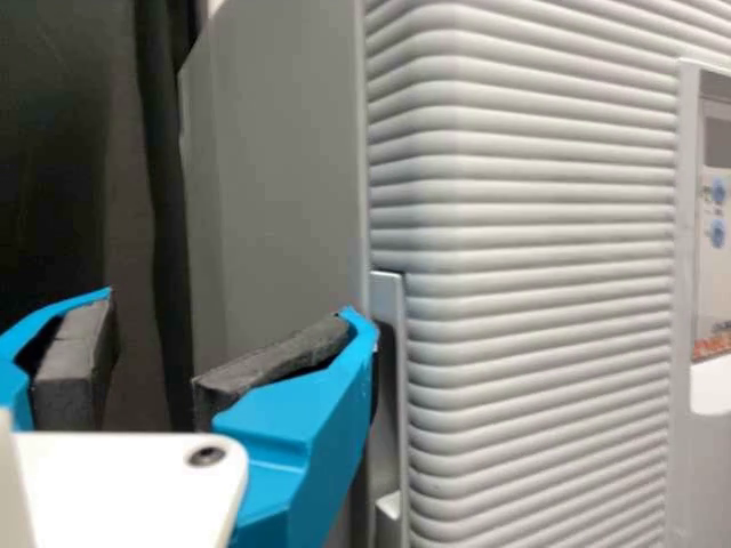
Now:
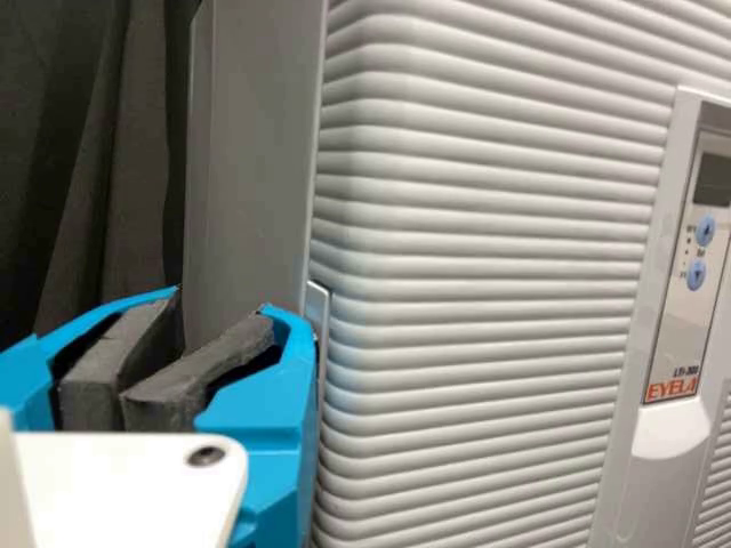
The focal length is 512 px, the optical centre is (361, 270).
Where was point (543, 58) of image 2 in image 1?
[565, 40]
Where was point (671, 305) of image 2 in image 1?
[702, 263]
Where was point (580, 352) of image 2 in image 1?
[633, 314]
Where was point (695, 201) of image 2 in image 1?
[706, 164]
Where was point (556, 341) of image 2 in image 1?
[611, 305]
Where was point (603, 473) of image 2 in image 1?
[669, 433]
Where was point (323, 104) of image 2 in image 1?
[370, 105]
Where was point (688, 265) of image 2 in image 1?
[709, 224]
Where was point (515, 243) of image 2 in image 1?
[564, 213]
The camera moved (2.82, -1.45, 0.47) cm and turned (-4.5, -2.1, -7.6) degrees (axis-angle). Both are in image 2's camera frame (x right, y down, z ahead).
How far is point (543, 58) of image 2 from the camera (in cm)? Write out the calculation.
In image 1: (565, 40)
Lens distortion: small
Corrected for the turn = (565, 40) rotated by (4.5, 2.1, 7.6) degrees = (629, 18)
Parallax in x = 629 - 543 = 86 px
Pixels from centre = 629 - 361 = 268 px
Depth = (focal length * move right - pixels from centre * move ahead) / parallax = (512 * 2.82 - 268 * 0.47) / 86 = (1443.84 - 125.96) / 86 = 1317.88 / 86 = 15.3 cm
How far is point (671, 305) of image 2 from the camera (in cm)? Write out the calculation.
In image 1: (702, 263)
Lens distortion: small
Corrected for the turn = (702, 263) rotated by (4.5, 2.1, 7.6) degrees = (731, 270)
Parallax in x = 731 - 671 = 60 px
Pixels from centre = 731 - 361 = 370 px
Depth = (focal length * move right - pixels from centre * move ahead) / parallax = (512 * 2.82 - 370 * 0.47) / 60 = (1443.84 - 173.9) / 60 = 1269.94 / 60 = 21.2 cm
